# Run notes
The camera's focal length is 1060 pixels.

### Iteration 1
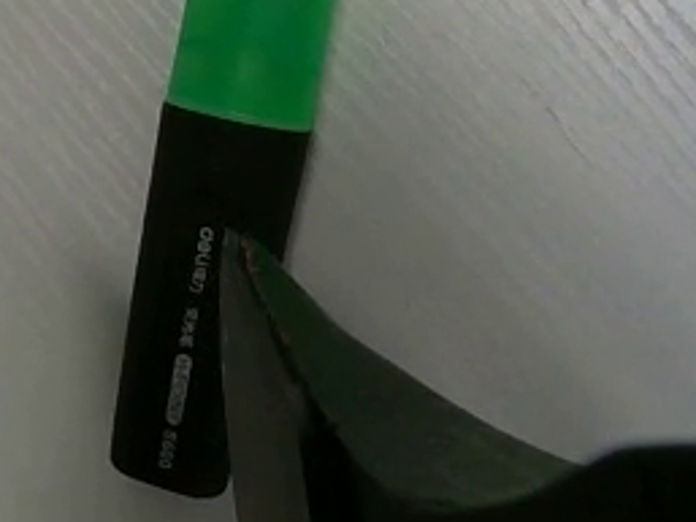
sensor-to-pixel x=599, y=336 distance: 0.200 m
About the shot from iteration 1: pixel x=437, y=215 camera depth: 0.199 m

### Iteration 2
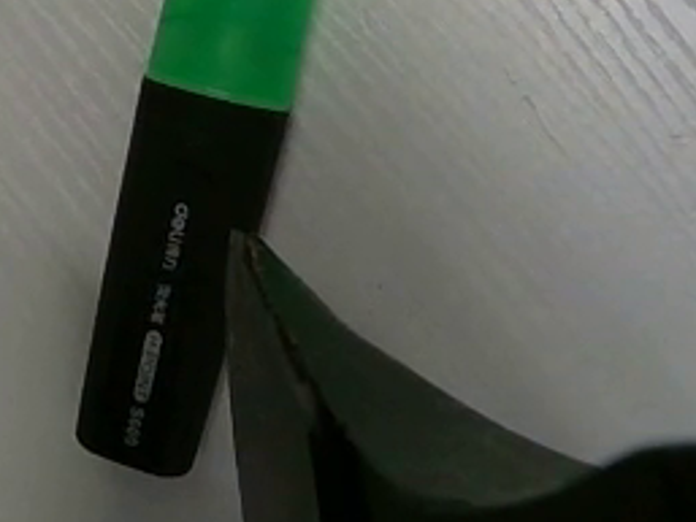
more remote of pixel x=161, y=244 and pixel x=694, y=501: Pixel x=161, y=244
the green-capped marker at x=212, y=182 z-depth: 0.188 m
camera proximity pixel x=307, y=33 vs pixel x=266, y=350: Pixel x=266, y=350

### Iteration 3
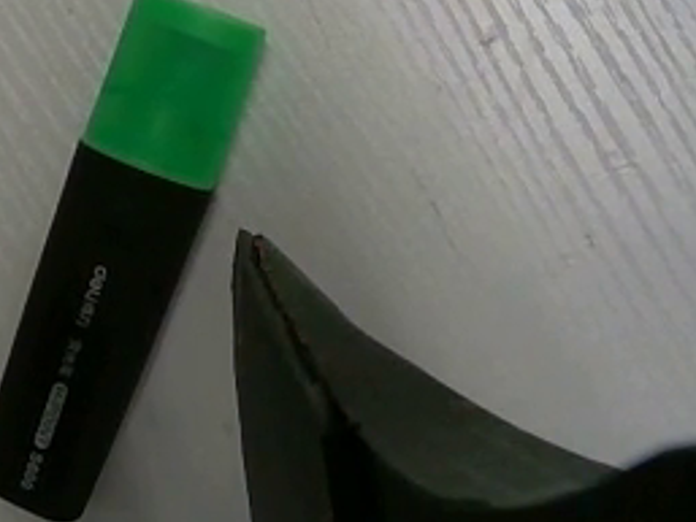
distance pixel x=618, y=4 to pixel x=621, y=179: 0.032 m
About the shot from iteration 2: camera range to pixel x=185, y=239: 0.191 m

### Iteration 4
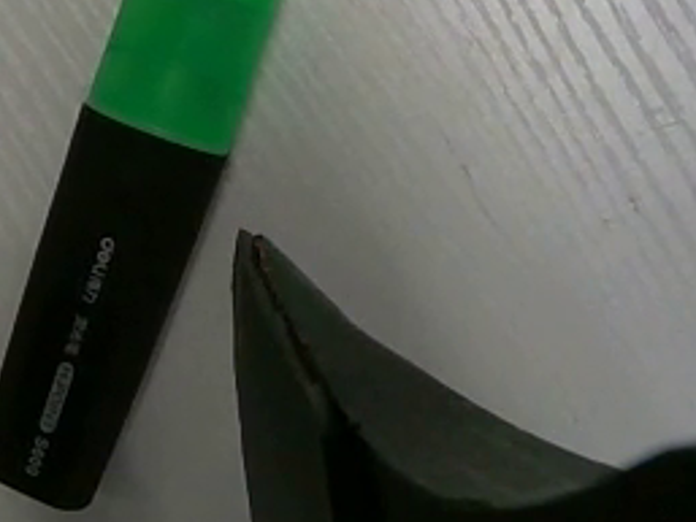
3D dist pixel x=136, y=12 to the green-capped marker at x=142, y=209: 0.034 m
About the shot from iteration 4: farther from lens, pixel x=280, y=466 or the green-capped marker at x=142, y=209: The green-capped marker at x=142, y=209
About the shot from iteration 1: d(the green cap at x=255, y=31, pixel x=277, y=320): 0.086 m
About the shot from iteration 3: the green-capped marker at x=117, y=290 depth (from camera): 0.199 m
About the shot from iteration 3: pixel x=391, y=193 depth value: 0.206 m
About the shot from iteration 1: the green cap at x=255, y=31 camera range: 0.184 m
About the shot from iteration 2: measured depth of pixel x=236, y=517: 0.214 m
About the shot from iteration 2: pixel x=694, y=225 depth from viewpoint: 0.194 m
